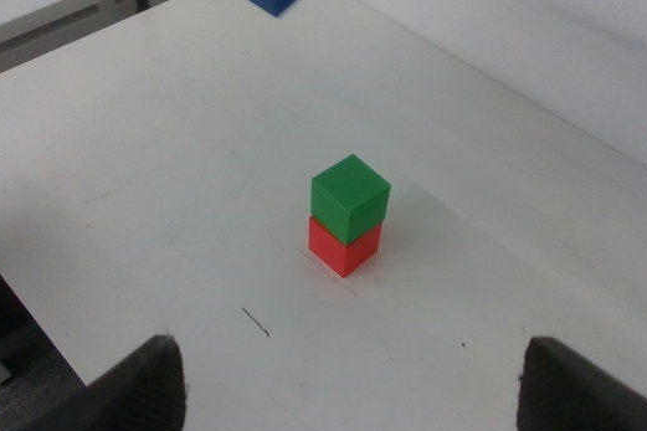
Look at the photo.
fingertips to the green cube, forward component along the approach axis only? A rough figure will do.
35 cm
